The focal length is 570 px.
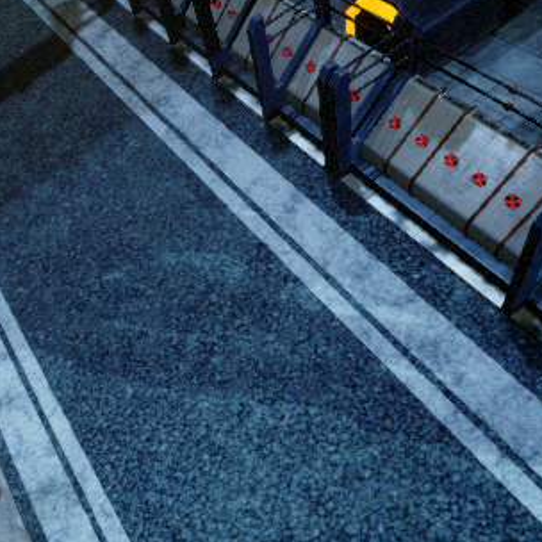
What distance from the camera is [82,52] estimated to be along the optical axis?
9.24 meters

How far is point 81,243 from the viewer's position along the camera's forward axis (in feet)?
22.6

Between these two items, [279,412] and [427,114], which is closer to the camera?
[279,412]

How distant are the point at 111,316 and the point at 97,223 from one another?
1449 millimetres

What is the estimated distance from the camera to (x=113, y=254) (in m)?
6.71

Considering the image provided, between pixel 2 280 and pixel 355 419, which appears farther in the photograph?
pixel 2 280

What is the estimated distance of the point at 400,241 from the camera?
6.17m

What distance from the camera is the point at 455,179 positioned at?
593 centimetres

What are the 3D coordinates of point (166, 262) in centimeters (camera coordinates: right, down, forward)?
(-122, -7, 649)

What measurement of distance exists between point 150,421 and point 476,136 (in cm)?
402

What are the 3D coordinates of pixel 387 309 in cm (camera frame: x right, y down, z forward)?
(106, 41, 573)

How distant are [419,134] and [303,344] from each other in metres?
2.36

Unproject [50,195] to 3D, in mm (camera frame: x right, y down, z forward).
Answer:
(-2976, -1002, 7492)

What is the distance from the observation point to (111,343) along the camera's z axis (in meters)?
5.96

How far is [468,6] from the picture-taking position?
6986 millimetres

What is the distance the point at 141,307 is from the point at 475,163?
138 inches

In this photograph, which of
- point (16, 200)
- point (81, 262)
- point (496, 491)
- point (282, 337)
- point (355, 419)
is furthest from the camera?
point (16, 200)

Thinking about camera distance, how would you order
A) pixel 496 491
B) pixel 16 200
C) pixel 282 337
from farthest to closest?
pixel 16 200, pixel 282 337, pixel 496 491

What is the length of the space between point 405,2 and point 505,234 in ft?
9.11

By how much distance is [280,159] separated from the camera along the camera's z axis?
280 inches

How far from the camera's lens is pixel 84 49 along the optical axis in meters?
9.28

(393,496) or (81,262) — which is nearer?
(393,496)

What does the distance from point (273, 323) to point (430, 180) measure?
2.01 m
